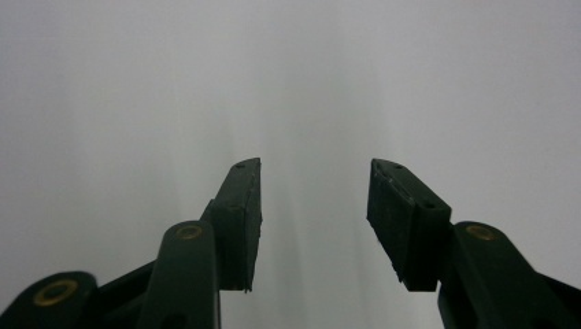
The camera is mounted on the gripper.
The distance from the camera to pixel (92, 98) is sixteen centimetres.
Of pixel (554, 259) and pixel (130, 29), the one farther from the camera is pixel (554, 259).
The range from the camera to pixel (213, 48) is eighteen centimetres.
